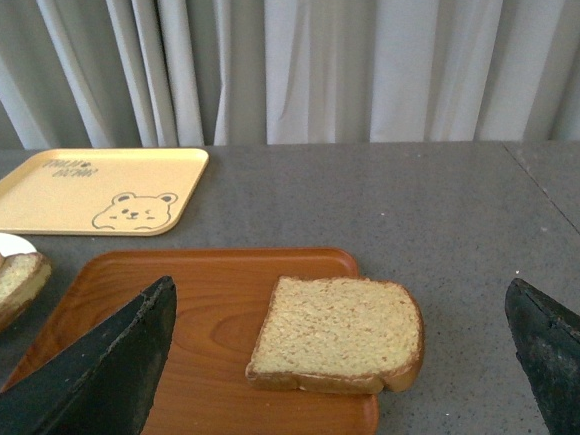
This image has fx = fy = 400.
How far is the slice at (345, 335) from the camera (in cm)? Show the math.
Physical span ≈ 14.4 cm
Edge pixels: (259, 333), (423, 337)
Apparent span = √((423 − 259)² + (337 − 333)²) = 164 px
Depth = focal length × physical span ÷ apparent span = 400 × 14.4 ÷ 164 = 35.1 cm
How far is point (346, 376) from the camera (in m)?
0.315
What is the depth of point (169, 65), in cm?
63.7
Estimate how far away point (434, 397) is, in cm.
32.8
